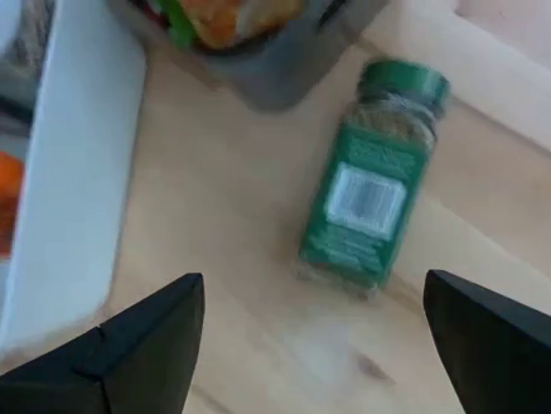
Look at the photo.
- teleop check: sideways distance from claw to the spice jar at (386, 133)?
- Right by 1.3 in
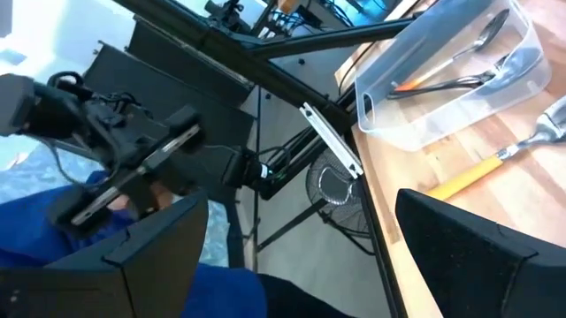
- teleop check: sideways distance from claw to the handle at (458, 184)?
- Right by 7.4 in
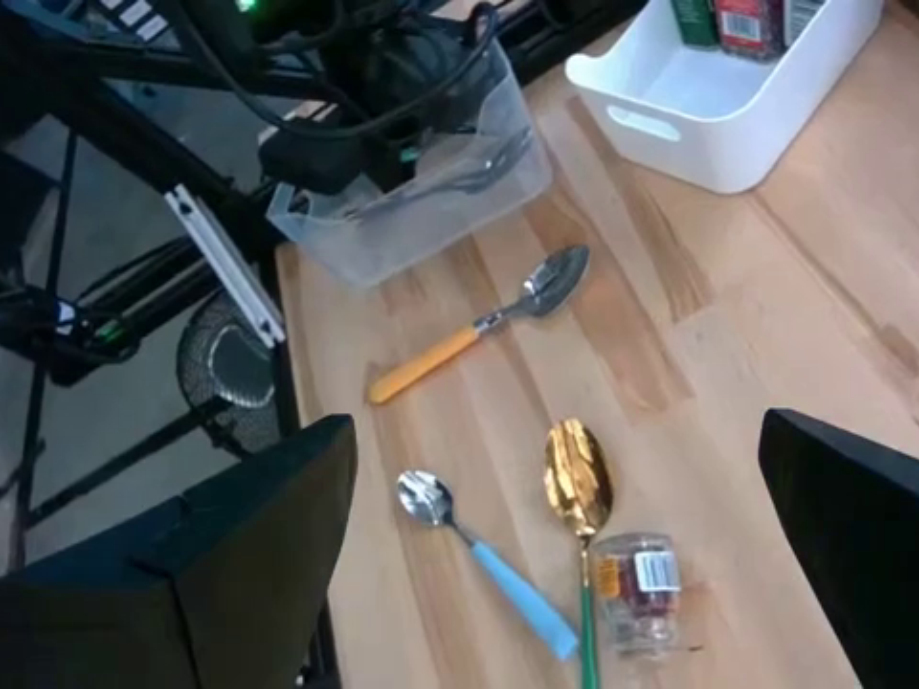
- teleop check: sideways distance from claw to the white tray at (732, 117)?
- Right by 4.3 in
